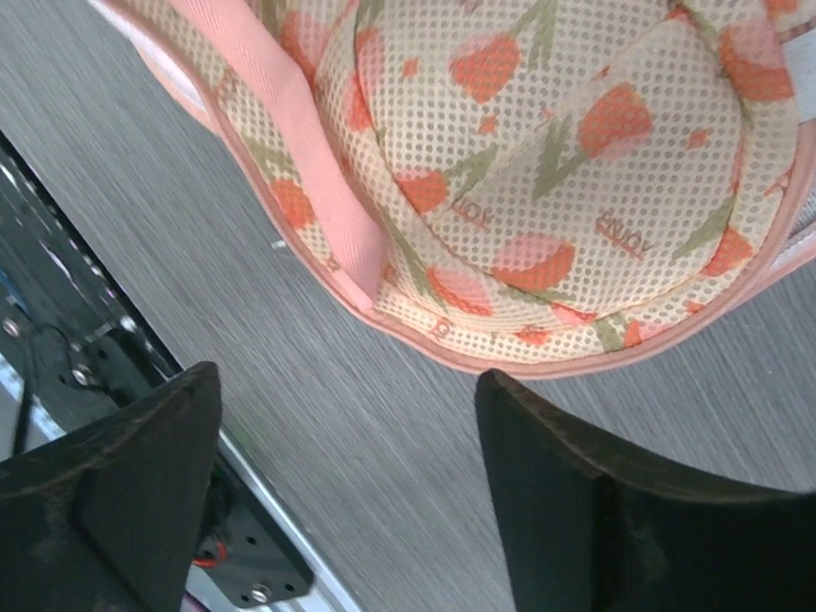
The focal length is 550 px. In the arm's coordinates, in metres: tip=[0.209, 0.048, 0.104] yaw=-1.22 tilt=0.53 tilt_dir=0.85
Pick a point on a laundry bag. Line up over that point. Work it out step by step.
Laundry bag: pixel (550, 171)
Spot straight below the gripper: (401, 284)
Offset right in the image ≈ 0.049 m
Offset up in the image ≈ 0.048 m
Image right, in the arm's axes = (cos(yaw), sin(yaw)) = (cos(-1.22), sin(-1.22)) = (0.344, -0.939)
Image up, in the arm's axes = (-sin(yaw), cos(yaw)) = (0.939, 0.344)
Move = offset right · image right + offset up · image up = 0.049 · (0.344, -0.939) + 0.048 · (0.939, 0.344) = (0.062, -0.029) m
Goal = tip + move = (0.209, 0.048) + (0.062, -0.029) = (0.271, 0.019) m
Length of the move = √(0.062² + (-0.029)²) = 0.068 m
Lined up already (within 0.02 m)? 0.068 ≥ 0.02, so no
